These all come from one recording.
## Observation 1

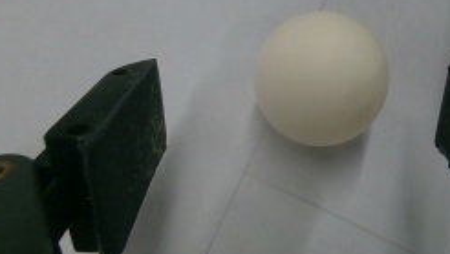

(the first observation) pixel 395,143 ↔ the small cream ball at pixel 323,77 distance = 5 centimeters
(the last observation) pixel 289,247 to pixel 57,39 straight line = 10 centimeters
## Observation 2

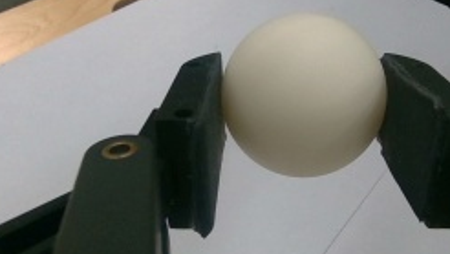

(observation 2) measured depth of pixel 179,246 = 25 centimeters
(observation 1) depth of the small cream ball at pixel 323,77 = 10 centimeters
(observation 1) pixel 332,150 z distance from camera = 13 centimeters
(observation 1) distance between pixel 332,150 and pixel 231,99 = 4 centimeters
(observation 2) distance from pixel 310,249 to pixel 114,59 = 24 centimeters
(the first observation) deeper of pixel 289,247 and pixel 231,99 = pixel 231,99
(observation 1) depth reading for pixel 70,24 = 14 centimeters
